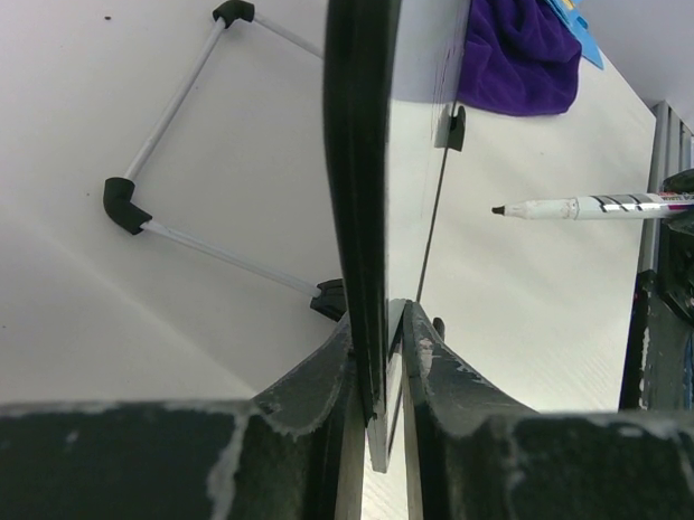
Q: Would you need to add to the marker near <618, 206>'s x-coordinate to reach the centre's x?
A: no
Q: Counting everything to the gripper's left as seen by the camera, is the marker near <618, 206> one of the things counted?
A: no
